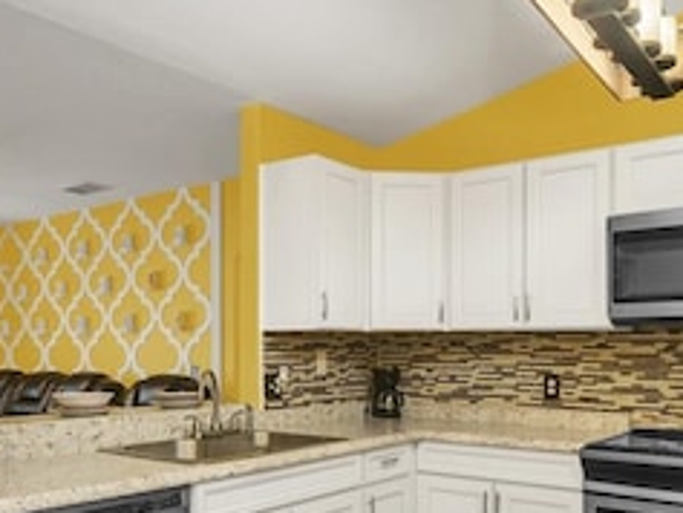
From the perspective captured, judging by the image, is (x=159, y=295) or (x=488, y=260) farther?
(x=159, y=295)

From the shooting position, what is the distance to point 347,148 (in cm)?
421

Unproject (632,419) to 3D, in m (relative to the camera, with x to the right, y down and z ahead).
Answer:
(1.25, 0.72, 3.30)

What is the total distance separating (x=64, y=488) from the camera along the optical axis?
181cm

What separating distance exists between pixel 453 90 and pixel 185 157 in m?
1.64

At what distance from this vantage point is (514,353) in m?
3.69

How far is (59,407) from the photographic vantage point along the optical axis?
8.87ft

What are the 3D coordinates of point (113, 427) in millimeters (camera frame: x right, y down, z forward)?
(-839, 634, 2680)

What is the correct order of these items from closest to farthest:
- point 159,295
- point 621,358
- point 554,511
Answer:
point 554,511 → point 621,358 → point 159,295

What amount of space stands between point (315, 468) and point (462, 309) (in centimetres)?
117

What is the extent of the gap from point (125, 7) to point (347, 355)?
198 cm

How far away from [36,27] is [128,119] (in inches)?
37.7

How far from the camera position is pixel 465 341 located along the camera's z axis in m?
3.86

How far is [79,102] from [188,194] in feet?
6.01

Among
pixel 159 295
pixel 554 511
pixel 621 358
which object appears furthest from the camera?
pixel 159 295

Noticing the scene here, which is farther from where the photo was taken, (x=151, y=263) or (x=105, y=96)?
(x=151, y=263)

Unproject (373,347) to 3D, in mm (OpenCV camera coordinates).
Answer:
(163, 516, 4147)

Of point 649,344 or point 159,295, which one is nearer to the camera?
point 649,344

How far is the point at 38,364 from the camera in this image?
251 inches

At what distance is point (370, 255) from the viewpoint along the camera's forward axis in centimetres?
362

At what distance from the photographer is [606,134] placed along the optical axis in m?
3.58

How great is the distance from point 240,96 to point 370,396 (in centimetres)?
166

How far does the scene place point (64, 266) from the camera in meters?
6.28
